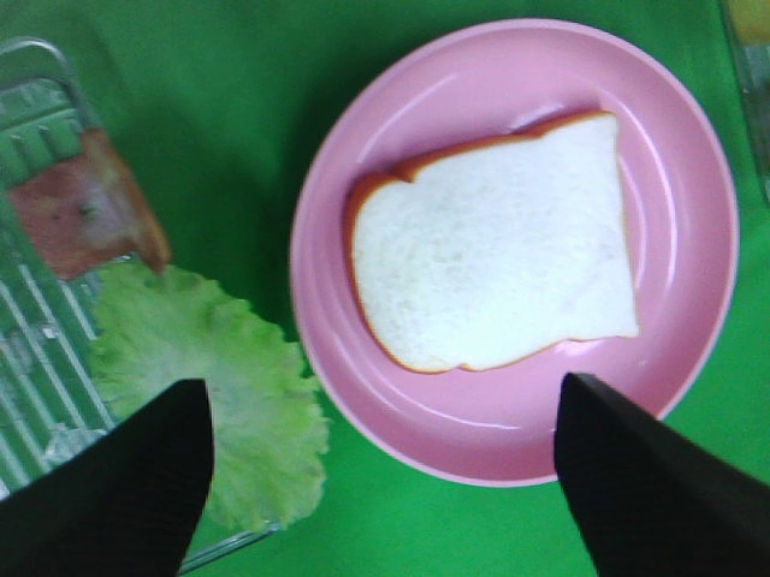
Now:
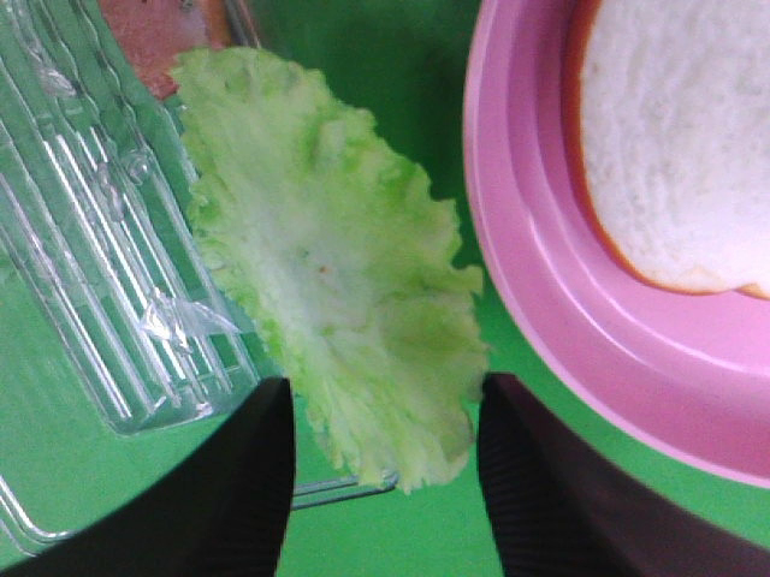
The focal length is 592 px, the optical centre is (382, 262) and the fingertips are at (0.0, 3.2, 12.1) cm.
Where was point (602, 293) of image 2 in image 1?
[386, 380]
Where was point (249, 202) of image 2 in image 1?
[156, 351]
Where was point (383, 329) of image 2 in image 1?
[260, 422]
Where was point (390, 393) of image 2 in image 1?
[267, 463]
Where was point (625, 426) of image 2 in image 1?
[415, 464]
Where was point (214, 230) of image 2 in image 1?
[113, 371]
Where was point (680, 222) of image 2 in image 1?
[420, 333]
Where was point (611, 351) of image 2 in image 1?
[396, 416]
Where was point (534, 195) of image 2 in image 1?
[338, 325]
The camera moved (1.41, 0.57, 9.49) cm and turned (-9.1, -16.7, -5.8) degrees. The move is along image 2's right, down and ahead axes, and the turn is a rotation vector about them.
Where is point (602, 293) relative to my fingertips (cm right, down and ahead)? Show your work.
In image 1: (386, 380)
Lens distortion: small
With the camera's turn undone = (386, 380) rotated by (9.1, 16.7, 5.8) degrees = (555, 296)
Parallax in x = 555 - 602 = -47 px
Pixels from centre = 555 - 382 = 173 px
Depth = (focal length · move right - pixels from centre · move ahead) / parallax = (592 · 1.41 - 173 · 9.49) / (-47) = (834.72 - 1641.77) / (-47) = -807.05 / (-47) = 17.2 cm
Right of the camera = (x - centre x) · depth / focal length = (602 - 382) · 17.2 / 592 = 6.4 cm
Down from the camera = (y - centre y) · depth / focal length = (293 - 262) · 17.2 / 592 = 0.9 cm
Offset = (right, down, depth) - fingertips = (6.4, 0.9, 17.2) - (0.0, 3.2, 12.1) = (6.4, -2.3, 5.1) cm
Between the fingers? no
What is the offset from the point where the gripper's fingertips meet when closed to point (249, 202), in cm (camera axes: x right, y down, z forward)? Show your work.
In image 1: (156, 351)
Lens distortion: small
With the camera's turn undone = (156, 351) rotated by (9.1, 16.7, 5.8) degrees = (337, 240)
Parallax in x = 337 - 249 = 88 px
Pixels from centre = 337 - 382 = -45 px
Depth = (focal length · move right - pixels from centre · move ahead) / parallax = (592 · 1.41 - (-45) · 9.49) / 88 = (834.72 - (-427.05)) / 88 = 1261.77 / 88 = 14.3 cm
Right of the camera = (x - centre x) · depth / focal length = (249 - 382) · 14.3 / 592 = -3.2 cm
Down from the camera = (y - centre y) · depth / focal length = (202 - 262) · 14.3 / 592 = -1.4 cm
Offset = (right, down, depth) - fingertips = (-3.2, -1.4, 14.3) - (0.0, 3.2, 12.1) = (-3.2, -4.6, 2.2) cm
Between the fingers? no
